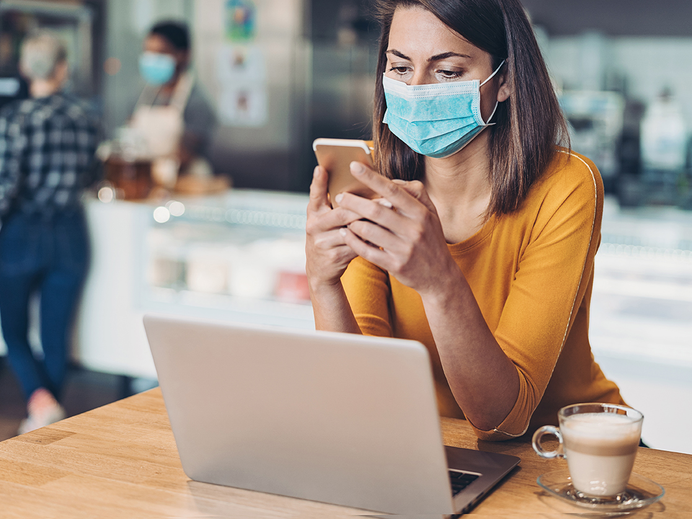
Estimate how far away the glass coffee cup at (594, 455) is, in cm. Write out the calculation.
Opposite edges: (531, 443), (639, 443)
Physical size ~ 12.5 cm
Size in pixels = 639 - 531 = 108 px
Focal length ~ 840 px
Depth = focal length * physical size / size in pixels = 840 * 12.5 / 108 = 97.2 cm
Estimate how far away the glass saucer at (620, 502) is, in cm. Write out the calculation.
Opposite edges: (538, 484), (665, 490)
Physical size ~ 15.1 cm
Size in pixels = sqrt((665 - 538)**2 + (490 - 484)**2) = 127 px
Depth = focal length * physical size / size in pixels = 840 * 15.1 / 127 = 99.9 cm
